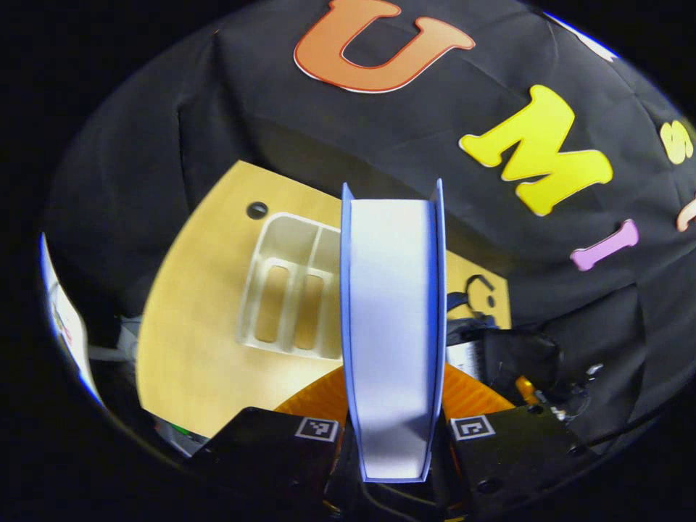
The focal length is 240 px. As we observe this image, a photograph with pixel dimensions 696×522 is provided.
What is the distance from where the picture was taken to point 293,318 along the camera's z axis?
459 mm

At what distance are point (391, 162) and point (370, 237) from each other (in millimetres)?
452

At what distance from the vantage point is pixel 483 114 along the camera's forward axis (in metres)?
0.300

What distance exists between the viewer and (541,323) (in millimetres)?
718

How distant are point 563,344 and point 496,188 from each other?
949 millimetres

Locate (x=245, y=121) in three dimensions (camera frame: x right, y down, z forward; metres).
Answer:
(-0.272, -0.378, 0.424)

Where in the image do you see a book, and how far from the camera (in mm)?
[393,326], 89 mm

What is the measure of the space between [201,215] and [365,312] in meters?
0.533

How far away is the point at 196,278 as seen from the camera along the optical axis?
40.6 cm

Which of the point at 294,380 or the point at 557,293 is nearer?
the point at 294,380

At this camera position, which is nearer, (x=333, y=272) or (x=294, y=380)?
(x=294, y=380)

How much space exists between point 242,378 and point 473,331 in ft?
1.921

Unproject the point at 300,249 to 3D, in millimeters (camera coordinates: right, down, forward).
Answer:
(-89, -23, 422)

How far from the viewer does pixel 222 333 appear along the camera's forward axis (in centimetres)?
38.8

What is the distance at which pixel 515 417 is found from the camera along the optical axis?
0.160 feet

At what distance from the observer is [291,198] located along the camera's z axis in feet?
1.915

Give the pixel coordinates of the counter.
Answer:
[190, 349]

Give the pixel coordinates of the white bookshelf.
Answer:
[291, 291]

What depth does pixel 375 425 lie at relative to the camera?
8.5 cm

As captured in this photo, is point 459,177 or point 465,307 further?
point 465,307
